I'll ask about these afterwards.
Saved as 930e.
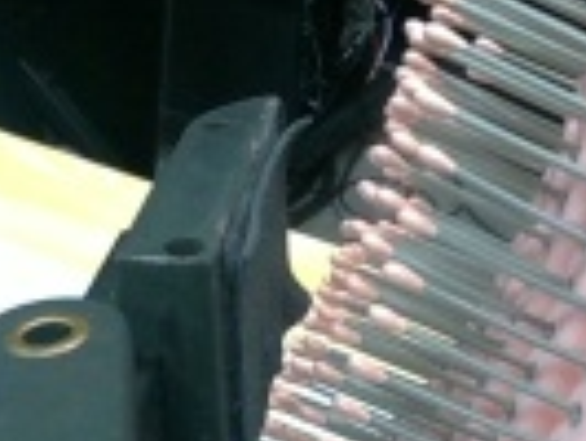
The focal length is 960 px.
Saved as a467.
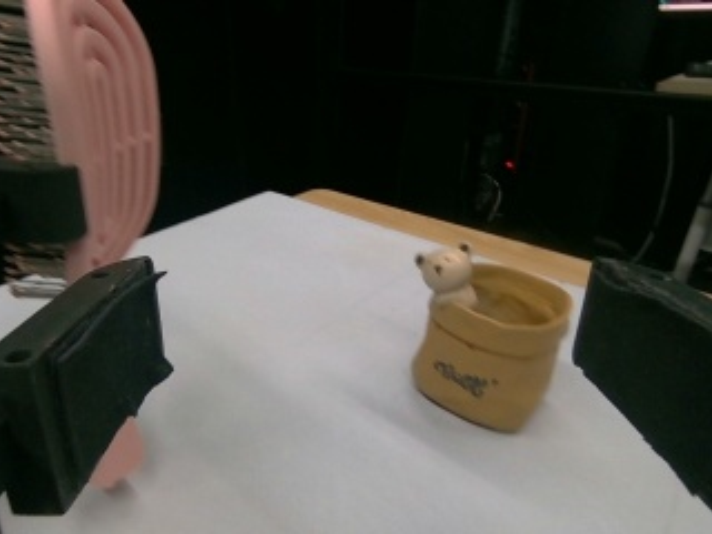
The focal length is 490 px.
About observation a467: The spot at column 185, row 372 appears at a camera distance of 33.3 cm.
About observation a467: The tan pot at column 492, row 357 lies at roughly 26.7 cm from the camera.
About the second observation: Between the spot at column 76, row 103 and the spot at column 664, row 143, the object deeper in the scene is the spot at column 664, row 143.
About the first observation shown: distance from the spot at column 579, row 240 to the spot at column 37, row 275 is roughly 34.2 cm
